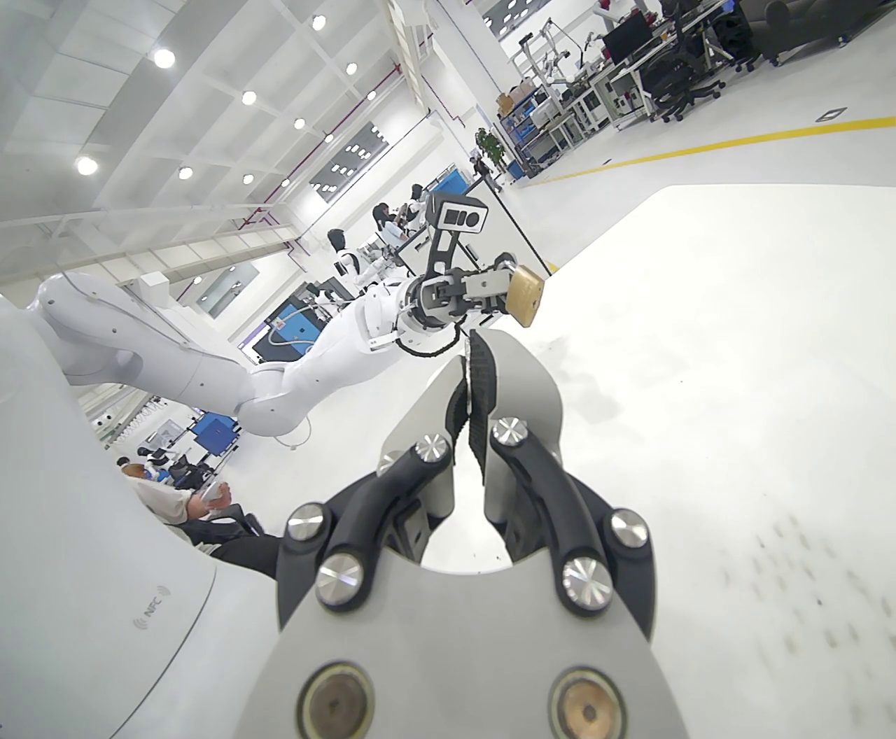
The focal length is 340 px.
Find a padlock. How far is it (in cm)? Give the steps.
Pixel: (523, 293)
Edges: (517, 321), (531, 270)
Apparent size = √((531 - 517)² + (321 - 270)²) = 53 px
True size ≈ 5.0 cm
Depth = focal length × true size / apparent size = 340 × 5.0 / 53 = 32.1 cm
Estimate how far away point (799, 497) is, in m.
0.17
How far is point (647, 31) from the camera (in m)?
3.65
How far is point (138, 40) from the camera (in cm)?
246.7
